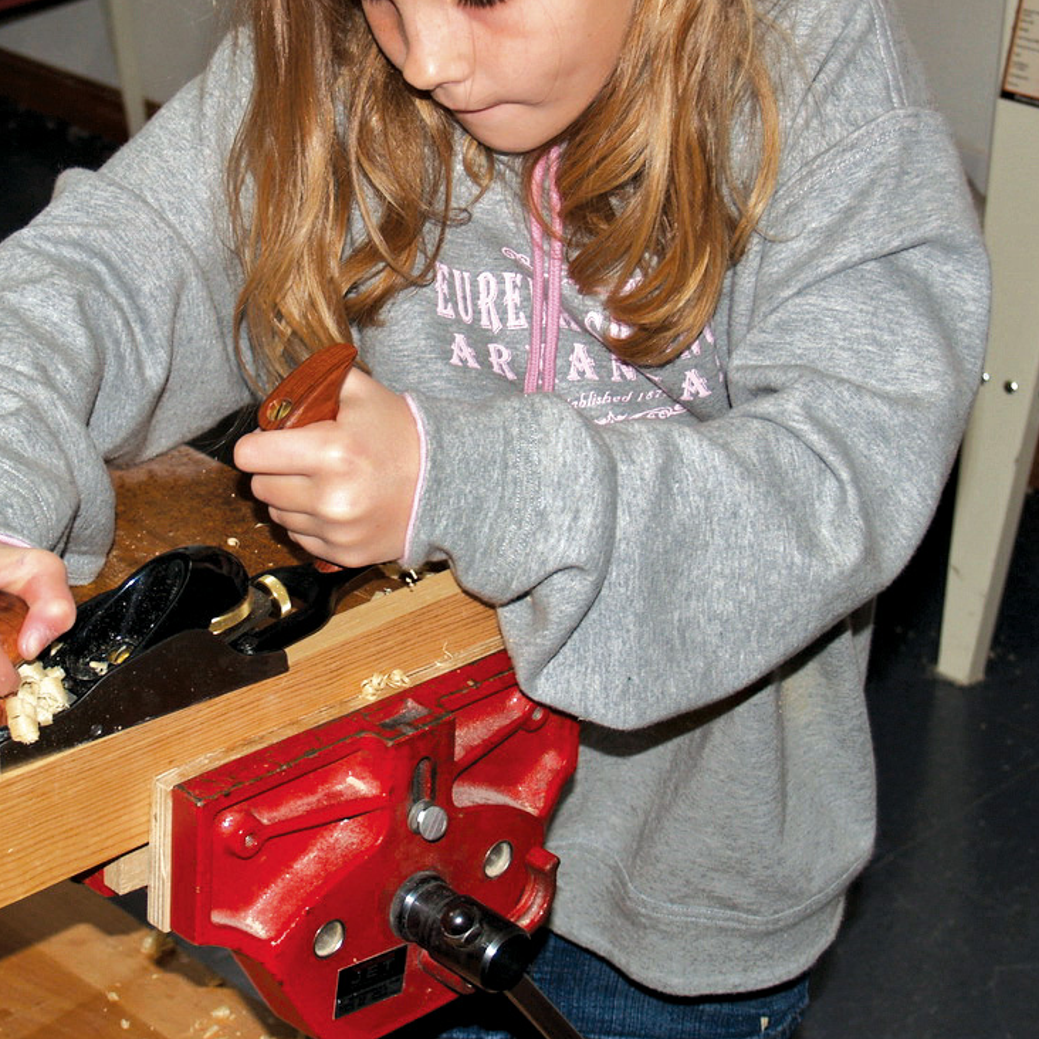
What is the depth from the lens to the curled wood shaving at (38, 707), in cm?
80.0
